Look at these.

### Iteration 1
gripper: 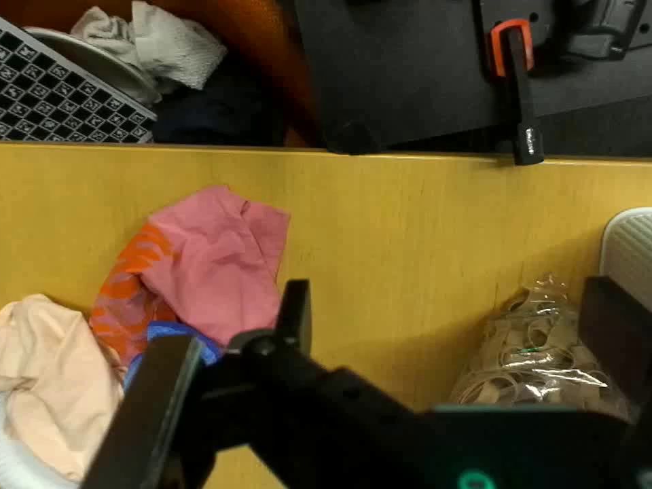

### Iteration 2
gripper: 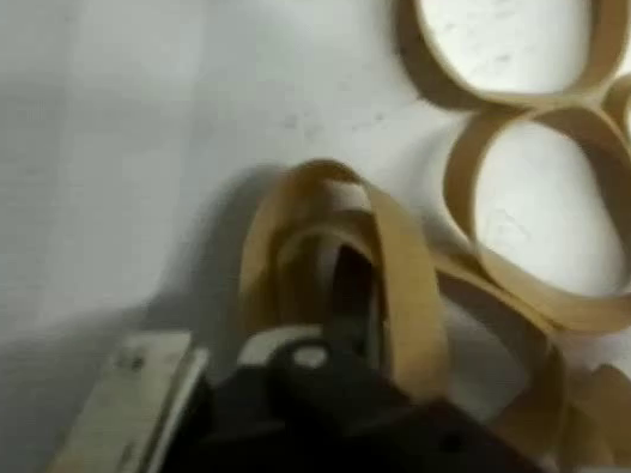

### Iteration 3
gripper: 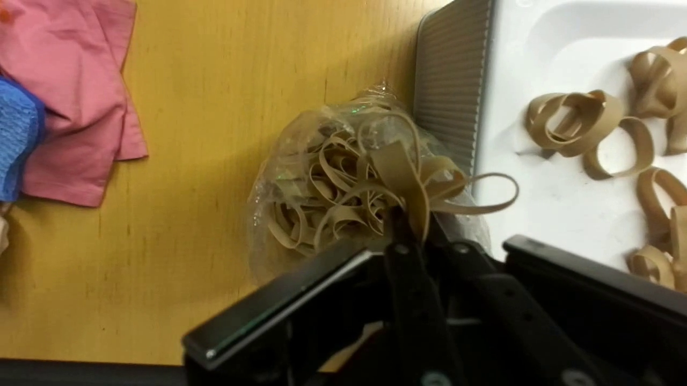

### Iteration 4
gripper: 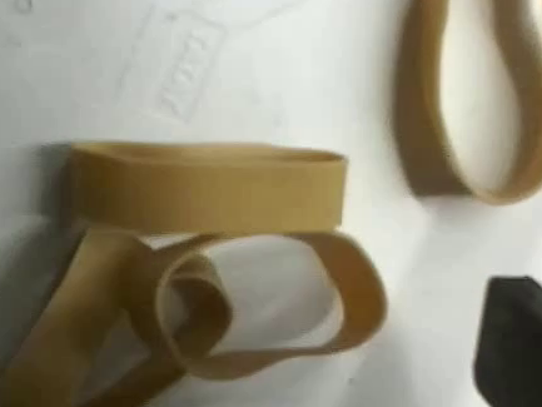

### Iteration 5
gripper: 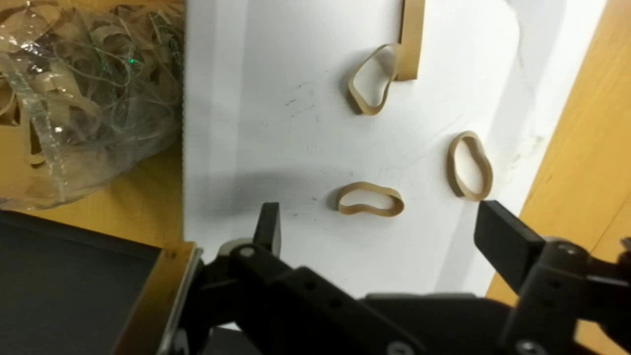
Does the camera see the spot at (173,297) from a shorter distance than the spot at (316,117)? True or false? True.
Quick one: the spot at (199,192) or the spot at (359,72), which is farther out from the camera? The spot at (199,192).
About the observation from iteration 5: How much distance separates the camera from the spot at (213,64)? Approx. 0.262 meters.
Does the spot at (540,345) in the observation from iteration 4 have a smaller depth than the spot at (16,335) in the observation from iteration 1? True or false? True.
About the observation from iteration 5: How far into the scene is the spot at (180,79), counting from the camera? Approx. 0.301 meters.
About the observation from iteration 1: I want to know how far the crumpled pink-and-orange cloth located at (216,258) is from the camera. Approx. 0.461 meters.
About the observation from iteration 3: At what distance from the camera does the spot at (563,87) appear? Approx. 0.268 meters.
